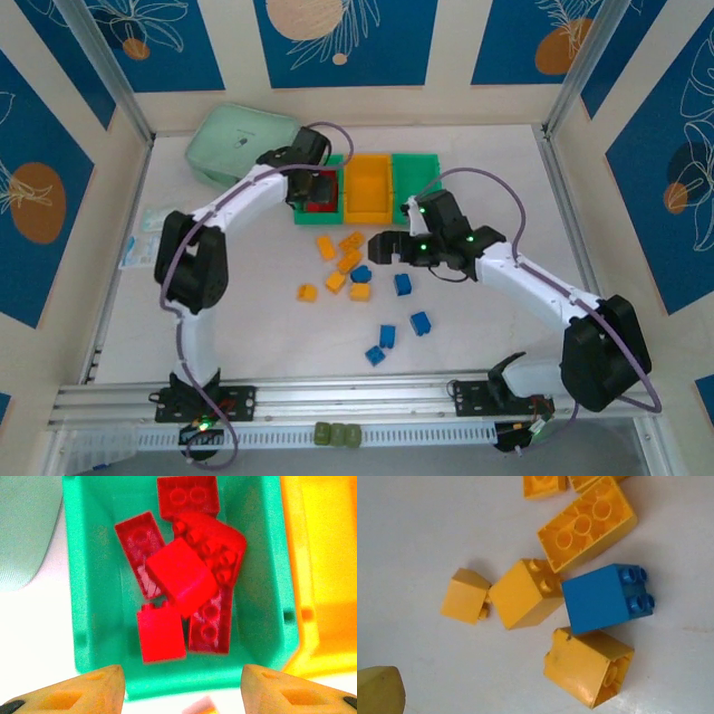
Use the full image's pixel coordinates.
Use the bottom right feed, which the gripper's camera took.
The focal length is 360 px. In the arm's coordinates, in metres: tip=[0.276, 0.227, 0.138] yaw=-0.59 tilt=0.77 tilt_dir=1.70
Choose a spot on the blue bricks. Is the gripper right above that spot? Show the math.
Blue bricks: pixel (608, 599)
Where the gripper would land: (705, 634)
Offset right in the image ~ -0.044 m
Offset up in the image ~ 0.019 m
Image right, in the arm's axes = (cos(yaw), sin(yaw)) = (cos(-0.59), sin(-0.59)) = (0.831, -0.556)
Image up, in the arm's axes = (-sin(yaw), cos(yaw)) = (0.556, 0.831)
Move = offset right * image right + offset up * image up = -0.044 * (0.831, -0.556) + 0.019 * (0.556, 0.831) = (-0.026, 0.040) m
New position = tip + move = (0.276, 0.227) + (-0.026, 0.040) = (0.250, 0.267) m
Distance to move = sqrt((-0.026)**2 + 0.040**2) = 0.048 m
Lined up (within 0.02 m)? 0.048 >= 0.02, so no
